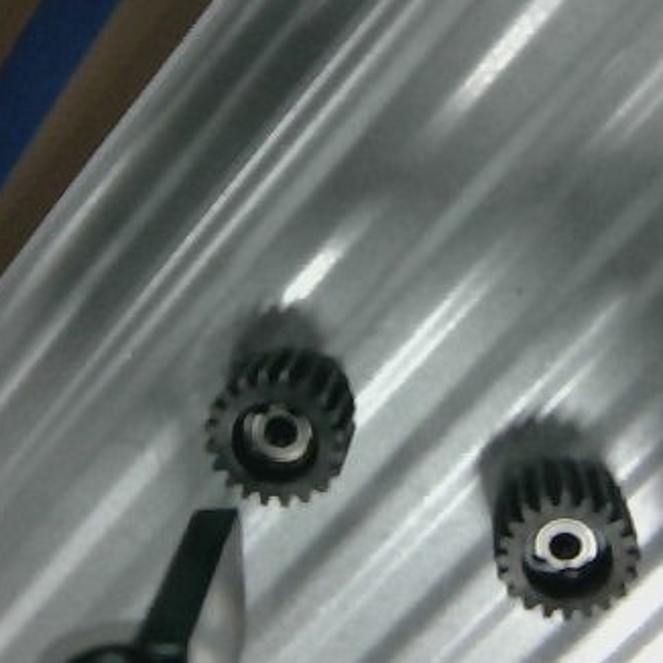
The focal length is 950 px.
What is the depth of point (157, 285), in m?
0.149
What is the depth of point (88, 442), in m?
0.155
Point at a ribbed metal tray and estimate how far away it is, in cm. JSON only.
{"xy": [613, 100], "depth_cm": 13.8}
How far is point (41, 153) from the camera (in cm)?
14.6
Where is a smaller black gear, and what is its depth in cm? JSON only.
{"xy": [279, 426], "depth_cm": 14.6}
